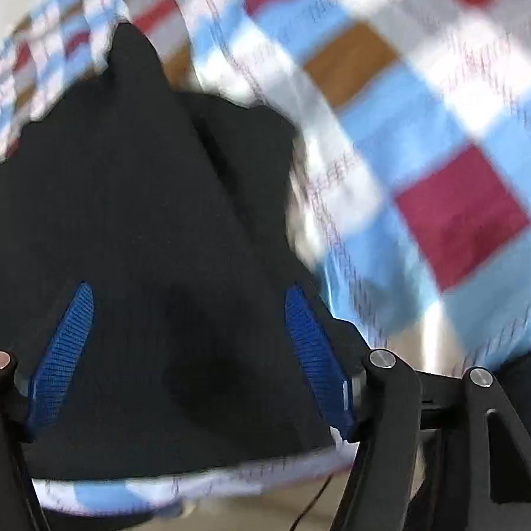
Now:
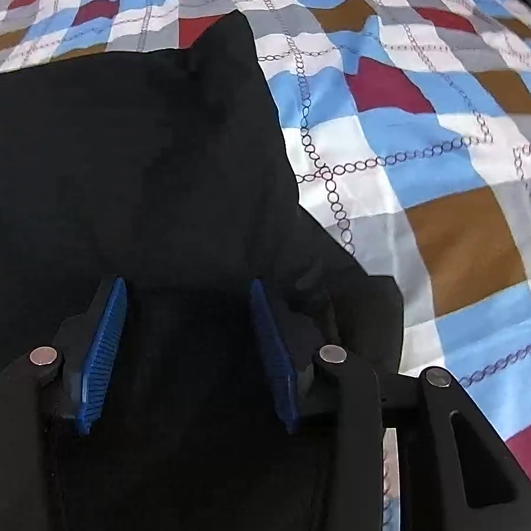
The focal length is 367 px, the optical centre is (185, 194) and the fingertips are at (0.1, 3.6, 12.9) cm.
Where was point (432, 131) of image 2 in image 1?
[311, 8]
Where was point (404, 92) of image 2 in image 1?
out of view
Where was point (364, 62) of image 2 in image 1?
out of view
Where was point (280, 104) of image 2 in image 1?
[202, 51]
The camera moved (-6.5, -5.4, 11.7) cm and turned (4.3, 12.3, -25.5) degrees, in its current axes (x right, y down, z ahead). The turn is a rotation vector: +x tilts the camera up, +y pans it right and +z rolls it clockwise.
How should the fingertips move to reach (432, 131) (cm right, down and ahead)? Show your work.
Same point in image 1: (311, 8)
Lens distortion: too large to triangulate
Estimated depth ≈ 21.4 cm
Right of the camera ≈ 17.5 cm
Down from the camera ≈ -4.5 cm
Offset = (right, down, depth) − fingertips = (17.5, -4.5, 21.4) − (0.1, 3.6, 12.9) = (17.4, -8.1, 8.5) cm
Would closing now pinch that exact spot? no
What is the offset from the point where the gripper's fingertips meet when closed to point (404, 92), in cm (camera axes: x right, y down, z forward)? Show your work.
Same point in image 1: out of view, so can't triangulate
Estimated depth ≈ 24.0 cm
Right of the camera ≈ 17.0 cm
Down from the camera ≈ -7.9 cm
Offset = (right, down, depth) − fingertips = (17.0, -7.9, 24.0) − (0.1, 3.6, 12.9) = (16.9, -11.5, 11.1) cm
Would closing now pinch that exact spot? no
